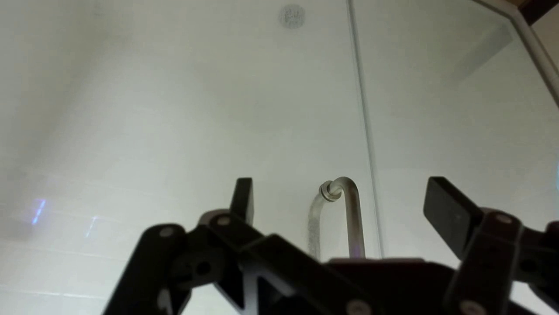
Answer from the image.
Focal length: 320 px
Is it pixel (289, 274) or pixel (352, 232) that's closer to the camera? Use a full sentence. Of pixel (289, 274) and pixel (352, 232), the one in front from the camera's view is pixel (289, 274).
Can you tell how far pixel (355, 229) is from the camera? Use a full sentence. The scene depth at pixel (355, 229) is 39.7 cm.
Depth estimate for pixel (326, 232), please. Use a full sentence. From the viewpoint of this photo, pixel (326, 232) is 51.5 cm away.
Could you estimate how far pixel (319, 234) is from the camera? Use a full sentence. In camera coordinates, pixel (319, 234) has a depth of 50.6 cm.
